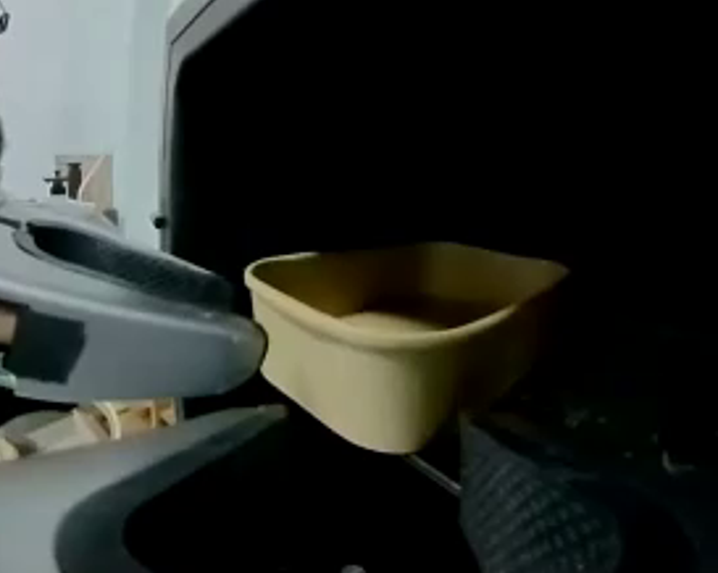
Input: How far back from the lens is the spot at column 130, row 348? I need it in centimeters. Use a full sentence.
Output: Along the camera's viewing axis, the spot at column 130, row 348 is 10.0 cm out.
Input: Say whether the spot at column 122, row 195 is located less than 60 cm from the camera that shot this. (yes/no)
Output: No
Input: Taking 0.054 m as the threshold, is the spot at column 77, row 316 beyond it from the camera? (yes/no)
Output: Yes
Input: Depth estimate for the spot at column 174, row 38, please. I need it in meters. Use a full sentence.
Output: The distance between the lens and the spot at column 174, row 38 is 0.157 m.
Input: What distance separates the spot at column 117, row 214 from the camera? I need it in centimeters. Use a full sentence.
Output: The spot at column 117, row 214 sits 128.6 cm from the camera.
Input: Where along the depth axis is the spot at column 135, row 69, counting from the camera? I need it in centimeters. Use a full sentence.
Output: The spot at column 135, row 69 lies at roughly 120.4 cm from the camera.
